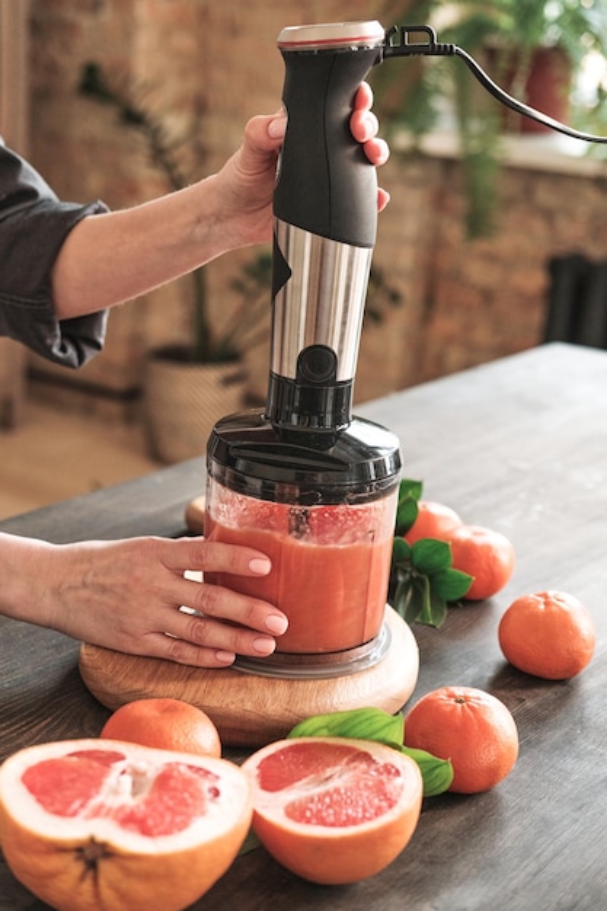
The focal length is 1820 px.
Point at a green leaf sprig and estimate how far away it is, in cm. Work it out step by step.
Pixel: (382, 735)
Edge pixels: (313, 715), (451, 773)
Span in pixels = sqrt((451 - 313)**2 + (773 - 715)**2) = 150 px
Actual span ~ 8.6 cm
Depth = focal length * actual span / span in pixels = 1820 * 8.6 / 150 = 104.3 cm
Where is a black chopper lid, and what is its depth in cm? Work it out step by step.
Pixel: (303, 462)
Edge pixels: (207, 454), (399, 469)
Span in pixels = sqrt((399 - 207)**2 + (469 - 454)**2) = 193 px
Actual span ~ 11.9 cm
Depth = focal length * actual span / span in pixels = 1820 * 11.9 / 193 = 112.2 cm
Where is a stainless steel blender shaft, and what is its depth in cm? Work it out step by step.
Pixel: (319, 300)
Edge pixels: (294, 377), (322, 237)
Span in pixels = sqrt((322 - 294)**2 + (377 - 237)**2) = 143 px
Actual span ~ 8.8 cm
Depth = focal length * actual span / span in pixels = 1820 * 8.8 / 143 = 112.0 cm
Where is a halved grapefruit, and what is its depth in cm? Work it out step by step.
Pixel: (334, 805)
Edge pixels: (254, 795), (418, 815)
Span in pixels = sqrt((418 - 254)**2 + (815 - 795)**2) = 165 px
Actual span ~ 9.0 cm
Depth = focal length * actual span / span in pixels = 1820 * 9.0 / 165 = 99.3 cm
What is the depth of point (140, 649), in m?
1.160
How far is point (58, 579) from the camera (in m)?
1.188
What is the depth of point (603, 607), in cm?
134.2
